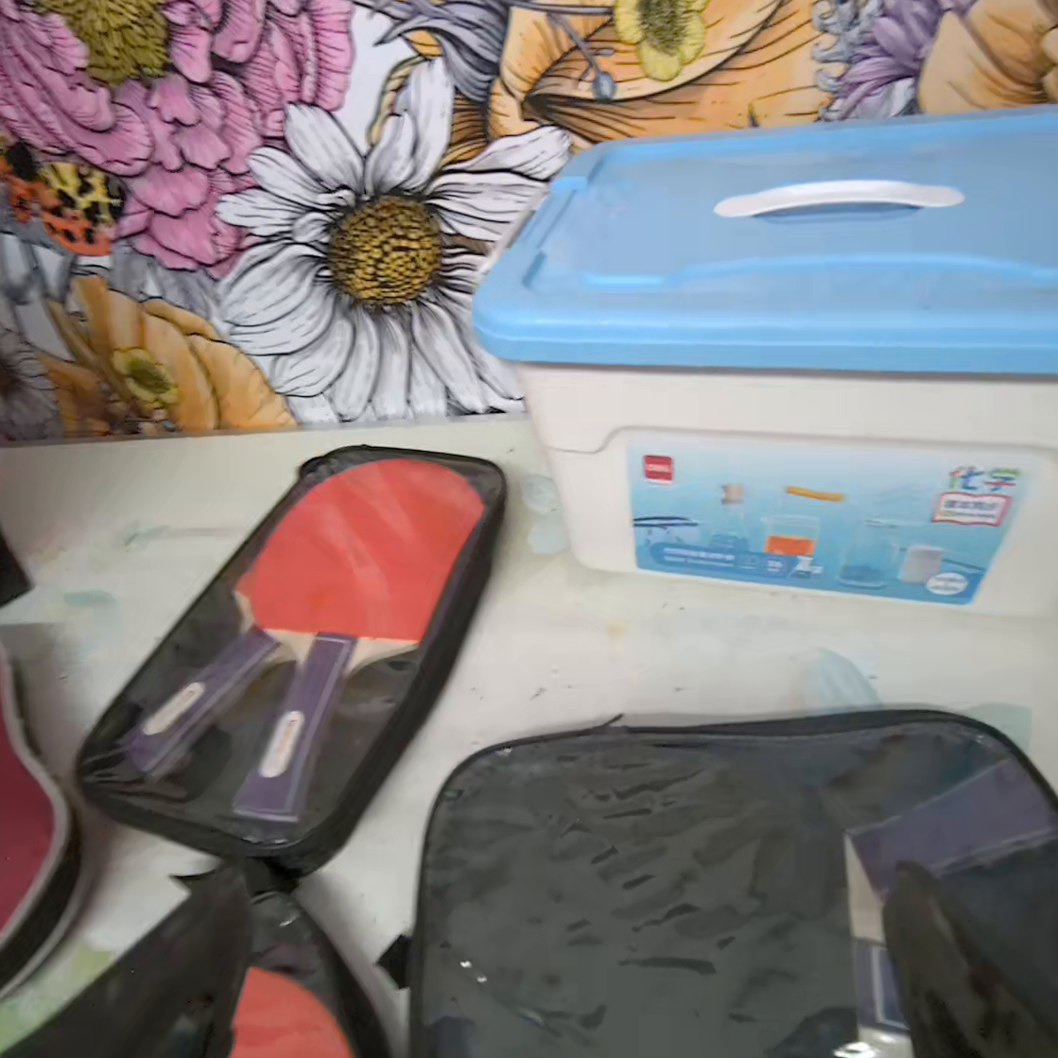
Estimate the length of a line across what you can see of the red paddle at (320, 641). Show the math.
Real span ≈ 24.5 cm
Opposite edges: (239, 812), (408, 459)
Apparent span = √((408 - 239)² + (812 - 459)²) = 391 px
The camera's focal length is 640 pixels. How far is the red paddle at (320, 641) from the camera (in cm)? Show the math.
Depth = focal length · real span / apparent span = 640 · 24.5 / 391 = 40.1 cm
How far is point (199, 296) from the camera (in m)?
0.57
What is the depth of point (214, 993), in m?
0.08
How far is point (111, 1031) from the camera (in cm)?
6.5
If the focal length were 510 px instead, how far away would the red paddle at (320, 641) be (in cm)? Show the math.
Depth = focal length · real span / apparent span = 510 · 24.5 / 391 = 32.0 cm
